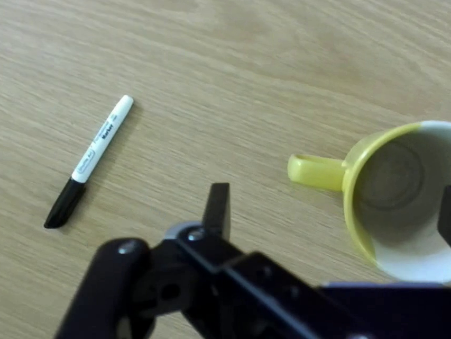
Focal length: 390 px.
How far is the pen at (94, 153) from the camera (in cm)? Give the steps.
Actual size ≈ 13.3 cm
Opposite edges: (51, 228), (128, 95)
Size in the image = √((128 − 51)² + (228 − 95)²) = 154 px
Depth = focal length × actual size / size in the image = 390 × 13.3 / 154 = 33.7 cm
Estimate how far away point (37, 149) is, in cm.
33.3
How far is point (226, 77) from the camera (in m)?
0.320
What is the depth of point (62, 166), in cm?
33.4
